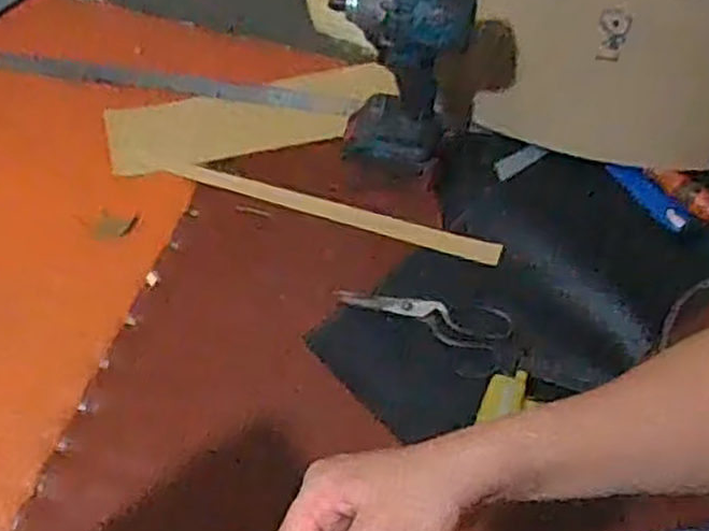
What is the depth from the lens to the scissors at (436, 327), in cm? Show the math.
Edges: (341, 292), (516, 366)
Real size parallel to the image plane ≈ 21.2 cm
Size in pixels = sqrt((516 - 341)^2 + (366 - 292)^2) = 190 px
Focal length ≈ 810 px
Distance from the camera = focal length * real size / size in pixels = 810 * 21.2 / 190 = 90.4 cm
